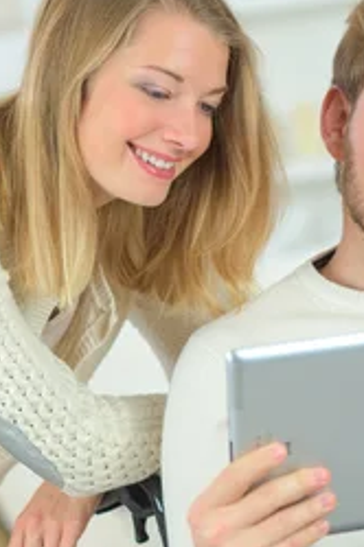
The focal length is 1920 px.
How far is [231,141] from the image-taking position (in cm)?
196

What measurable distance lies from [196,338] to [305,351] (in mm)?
483

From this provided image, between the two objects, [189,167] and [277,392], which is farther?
[189,167]

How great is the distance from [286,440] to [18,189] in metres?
0.56

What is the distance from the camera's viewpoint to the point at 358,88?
1.87 metres

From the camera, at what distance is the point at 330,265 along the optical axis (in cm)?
191

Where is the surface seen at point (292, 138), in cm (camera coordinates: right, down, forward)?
(33, -41, 585)

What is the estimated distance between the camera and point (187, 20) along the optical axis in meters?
1.87

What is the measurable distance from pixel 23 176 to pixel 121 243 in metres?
0.22

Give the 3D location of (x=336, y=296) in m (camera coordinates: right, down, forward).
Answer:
(0.15, 0.02, 1.84)

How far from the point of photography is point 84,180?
6.04 feet

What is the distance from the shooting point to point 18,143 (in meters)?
1.84

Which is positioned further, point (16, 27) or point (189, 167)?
point (16, 27)

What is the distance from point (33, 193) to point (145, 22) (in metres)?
0.20

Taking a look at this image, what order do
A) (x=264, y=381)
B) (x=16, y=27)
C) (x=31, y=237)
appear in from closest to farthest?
(x=264, y=381) < (x=31, y=237) < (x=16, y=27)

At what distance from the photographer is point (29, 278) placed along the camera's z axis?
1832 millimetres

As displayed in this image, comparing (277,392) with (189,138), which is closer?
(277,392)

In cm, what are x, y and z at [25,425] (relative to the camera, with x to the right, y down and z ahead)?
(-14, 14, 173)

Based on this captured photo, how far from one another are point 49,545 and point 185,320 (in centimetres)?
27

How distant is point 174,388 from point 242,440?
434mm

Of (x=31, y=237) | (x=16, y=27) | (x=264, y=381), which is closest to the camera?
(x=264, y=381)

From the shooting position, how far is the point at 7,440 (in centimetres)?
176

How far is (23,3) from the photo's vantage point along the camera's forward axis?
5.89 m
